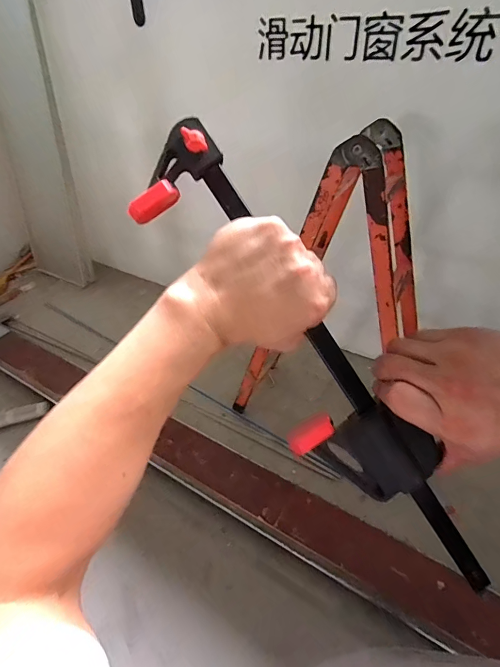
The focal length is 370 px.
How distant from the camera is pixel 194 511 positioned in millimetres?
1622

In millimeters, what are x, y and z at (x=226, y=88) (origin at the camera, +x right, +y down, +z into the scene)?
(-127, -1336, 2045)

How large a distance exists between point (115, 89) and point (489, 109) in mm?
2142

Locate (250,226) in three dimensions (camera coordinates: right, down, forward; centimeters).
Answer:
(0.1, -7.7, 27.0)

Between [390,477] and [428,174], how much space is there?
185.3 centimetres

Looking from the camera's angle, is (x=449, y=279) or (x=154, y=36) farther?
(x=154, y=36)

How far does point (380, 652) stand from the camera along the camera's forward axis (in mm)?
1358

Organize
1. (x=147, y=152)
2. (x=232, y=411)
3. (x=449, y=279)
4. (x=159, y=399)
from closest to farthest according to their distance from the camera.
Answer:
(x=159, y=399) → (x=449, y=279) → (x=232, y=411) → (x=147, y=152)

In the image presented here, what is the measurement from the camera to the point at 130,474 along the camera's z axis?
0.871 feet

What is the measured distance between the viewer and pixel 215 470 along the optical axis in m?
1.727

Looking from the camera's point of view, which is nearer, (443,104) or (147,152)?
(443,104)

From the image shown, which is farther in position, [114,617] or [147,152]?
[147,152]

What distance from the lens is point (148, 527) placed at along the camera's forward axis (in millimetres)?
1554

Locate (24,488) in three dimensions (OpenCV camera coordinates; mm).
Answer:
(-140, 96, 231)

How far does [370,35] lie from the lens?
5.132 feet

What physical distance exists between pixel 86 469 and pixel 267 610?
1602 mm

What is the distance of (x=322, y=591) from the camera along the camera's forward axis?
1466 millimetres

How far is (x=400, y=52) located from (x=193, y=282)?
1.796 m

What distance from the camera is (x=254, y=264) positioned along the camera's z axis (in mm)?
268

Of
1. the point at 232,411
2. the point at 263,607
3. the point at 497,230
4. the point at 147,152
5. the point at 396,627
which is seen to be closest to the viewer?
the point at 396,627

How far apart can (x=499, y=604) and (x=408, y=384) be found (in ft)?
5.044

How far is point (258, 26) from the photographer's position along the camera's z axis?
69.52 inches

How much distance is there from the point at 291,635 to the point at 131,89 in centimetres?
298.9
